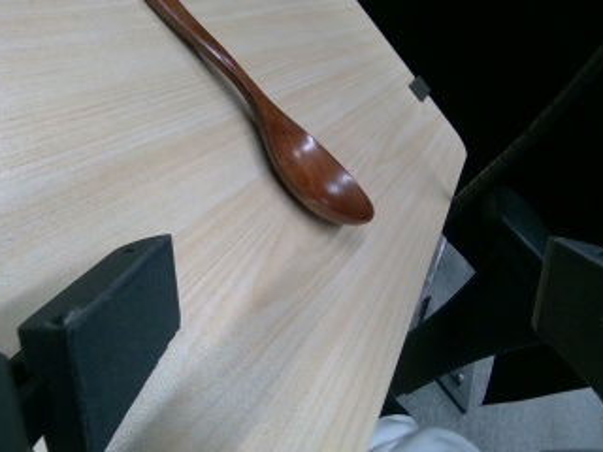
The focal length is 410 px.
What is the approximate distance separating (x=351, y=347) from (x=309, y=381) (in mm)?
29

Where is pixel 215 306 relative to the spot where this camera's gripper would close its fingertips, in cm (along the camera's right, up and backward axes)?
(-4.3, -1.9, -2.5)

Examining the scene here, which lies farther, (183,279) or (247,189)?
(247,189)

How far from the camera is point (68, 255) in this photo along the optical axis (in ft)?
0.38

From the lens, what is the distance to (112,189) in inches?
5.25

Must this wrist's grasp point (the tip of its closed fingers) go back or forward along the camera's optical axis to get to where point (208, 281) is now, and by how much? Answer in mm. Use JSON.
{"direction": "forward", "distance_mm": 27}

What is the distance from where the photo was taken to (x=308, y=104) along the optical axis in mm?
244

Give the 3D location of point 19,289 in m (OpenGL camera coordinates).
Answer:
(-0.070, -0.016, -0.104)

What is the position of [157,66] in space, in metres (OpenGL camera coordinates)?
(-0.060, 0.067, -0.174)

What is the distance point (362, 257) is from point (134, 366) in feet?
0.47

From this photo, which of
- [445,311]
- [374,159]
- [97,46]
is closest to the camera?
[97,46]

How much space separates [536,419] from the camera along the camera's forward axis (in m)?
1.58

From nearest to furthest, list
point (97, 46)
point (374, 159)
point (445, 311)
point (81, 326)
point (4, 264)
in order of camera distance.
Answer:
1. point (81, 326)
2. point (4, 264)
3. point (97, 46)
4. point (374, 159)
5. point (445, 311)

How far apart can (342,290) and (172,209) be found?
8.2cm

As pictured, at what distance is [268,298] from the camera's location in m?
0.15

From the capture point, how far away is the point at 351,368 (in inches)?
6.46

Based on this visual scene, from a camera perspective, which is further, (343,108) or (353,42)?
(353,42)

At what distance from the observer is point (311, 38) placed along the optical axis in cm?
29.2

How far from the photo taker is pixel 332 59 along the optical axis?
0.30m

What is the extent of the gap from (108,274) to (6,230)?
5.4 centimetres

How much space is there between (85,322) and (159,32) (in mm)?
161

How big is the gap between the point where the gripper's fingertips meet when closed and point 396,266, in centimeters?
11.7

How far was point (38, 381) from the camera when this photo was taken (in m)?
0.06

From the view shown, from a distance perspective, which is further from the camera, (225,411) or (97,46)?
(97,46)

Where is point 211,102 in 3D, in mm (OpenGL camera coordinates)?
(-40, 56, -186)

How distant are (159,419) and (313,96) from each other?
200mm

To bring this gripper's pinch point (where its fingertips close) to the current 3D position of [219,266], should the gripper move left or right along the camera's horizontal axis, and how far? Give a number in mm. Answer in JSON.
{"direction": "left", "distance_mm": 44}
